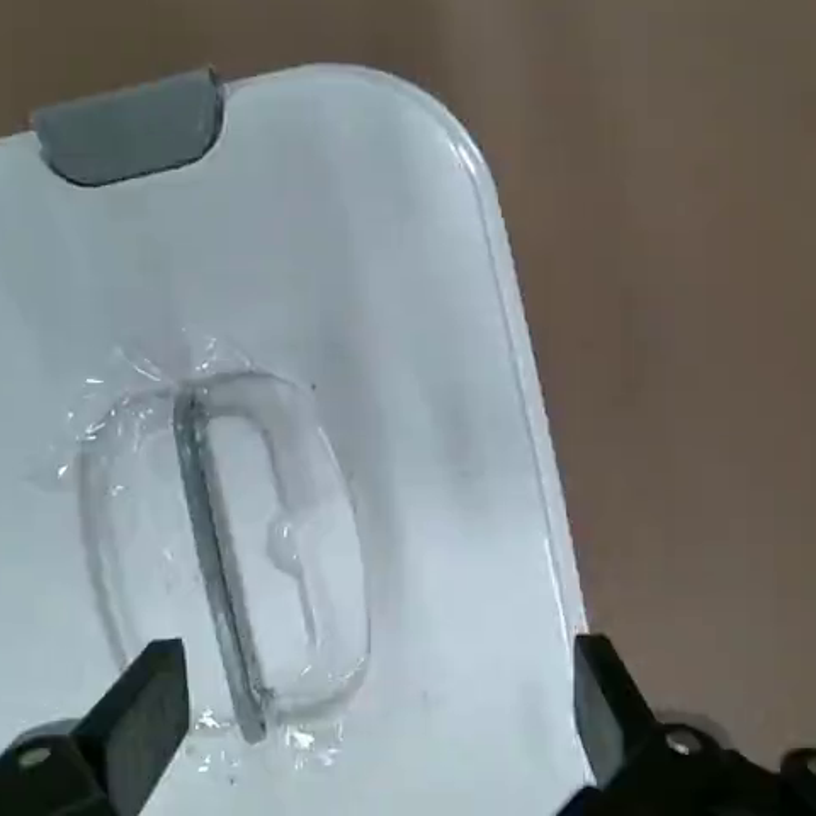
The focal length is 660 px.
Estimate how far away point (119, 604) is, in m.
0.229
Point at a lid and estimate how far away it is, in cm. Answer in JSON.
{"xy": [327, 247], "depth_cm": 22.1}
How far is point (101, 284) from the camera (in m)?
0.225
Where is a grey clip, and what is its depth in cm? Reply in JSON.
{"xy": [123, 135], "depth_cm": 21.9}
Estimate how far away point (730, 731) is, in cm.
22.4
